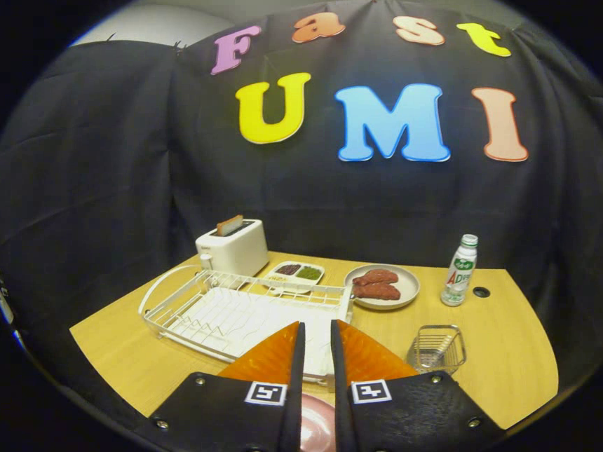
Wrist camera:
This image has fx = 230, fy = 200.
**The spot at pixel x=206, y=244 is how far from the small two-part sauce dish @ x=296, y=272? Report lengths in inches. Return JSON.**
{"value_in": 10.7}

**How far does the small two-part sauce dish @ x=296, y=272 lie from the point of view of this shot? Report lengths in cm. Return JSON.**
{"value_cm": 65.9}

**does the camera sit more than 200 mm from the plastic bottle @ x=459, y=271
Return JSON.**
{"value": true}

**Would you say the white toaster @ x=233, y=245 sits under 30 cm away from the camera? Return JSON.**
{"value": false}

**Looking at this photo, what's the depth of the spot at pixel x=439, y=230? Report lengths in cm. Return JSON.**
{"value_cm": 62.6}

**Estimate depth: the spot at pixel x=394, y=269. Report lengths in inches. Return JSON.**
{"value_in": 24.0}

